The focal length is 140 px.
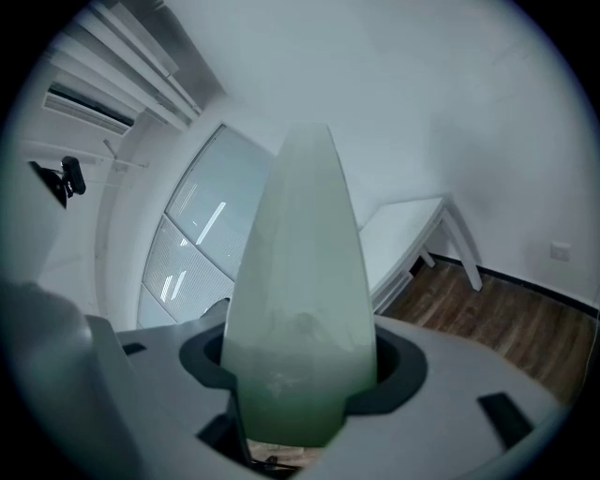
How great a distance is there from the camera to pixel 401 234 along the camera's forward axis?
549 mm

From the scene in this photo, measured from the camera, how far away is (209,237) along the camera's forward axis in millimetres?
1178

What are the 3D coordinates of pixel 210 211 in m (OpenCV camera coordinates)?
(-0.845, -0.249, 1.164)

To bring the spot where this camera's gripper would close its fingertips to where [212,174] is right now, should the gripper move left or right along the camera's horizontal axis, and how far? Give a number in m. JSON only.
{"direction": "left", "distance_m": 0.841}

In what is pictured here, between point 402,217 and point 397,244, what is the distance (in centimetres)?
18.9

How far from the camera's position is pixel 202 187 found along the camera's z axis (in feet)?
3.781

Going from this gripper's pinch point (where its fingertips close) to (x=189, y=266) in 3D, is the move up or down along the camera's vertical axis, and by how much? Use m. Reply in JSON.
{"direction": "down", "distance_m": 0.233}

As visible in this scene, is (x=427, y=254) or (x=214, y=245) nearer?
(x=427, y=254)

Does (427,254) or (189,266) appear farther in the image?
(189,266)

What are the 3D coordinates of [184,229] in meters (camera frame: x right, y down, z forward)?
(-1.181, -0.092, 1.181)

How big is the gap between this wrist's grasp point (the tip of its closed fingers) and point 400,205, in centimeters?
87.7

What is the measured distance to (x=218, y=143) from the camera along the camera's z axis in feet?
3.692

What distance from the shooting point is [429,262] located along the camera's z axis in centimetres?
95.0

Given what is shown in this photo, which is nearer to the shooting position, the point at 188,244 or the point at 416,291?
the point at 416,291

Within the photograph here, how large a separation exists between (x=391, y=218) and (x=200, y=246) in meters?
1.561

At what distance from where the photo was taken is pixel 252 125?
107.0 centimetres

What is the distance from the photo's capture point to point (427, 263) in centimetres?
98.2

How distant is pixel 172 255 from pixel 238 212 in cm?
93.9

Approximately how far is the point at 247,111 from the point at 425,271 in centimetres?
220.1

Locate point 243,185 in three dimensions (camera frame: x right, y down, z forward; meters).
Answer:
(-0.515, -0.466, 1.145)

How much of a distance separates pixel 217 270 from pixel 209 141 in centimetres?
128.8

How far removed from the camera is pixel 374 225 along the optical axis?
2.906ft

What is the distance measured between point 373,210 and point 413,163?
1.957 feet

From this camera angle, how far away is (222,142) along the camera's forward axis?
1.125m

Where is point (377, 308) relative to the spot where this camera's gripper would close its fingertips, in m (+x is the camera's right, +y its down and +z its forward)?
(0.707, 0.605, 1.049)
